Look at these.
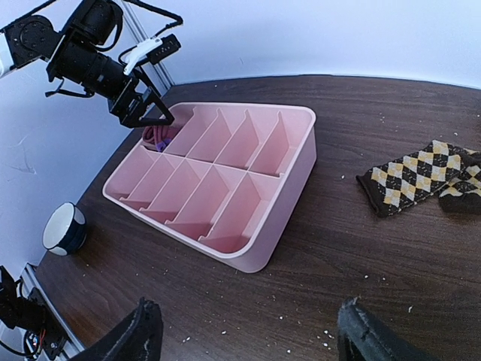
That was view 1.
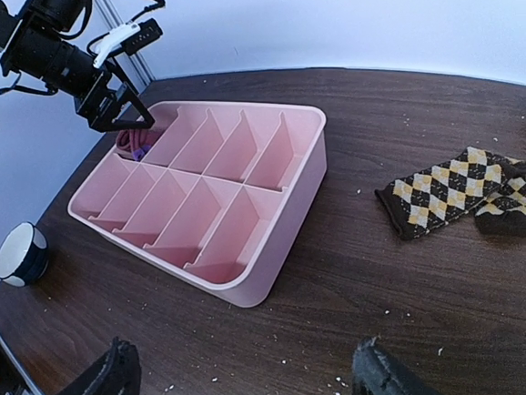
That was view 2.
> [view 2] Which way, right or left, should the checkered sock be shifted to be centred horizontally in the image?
left
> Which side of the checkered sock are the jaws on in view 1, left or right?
left
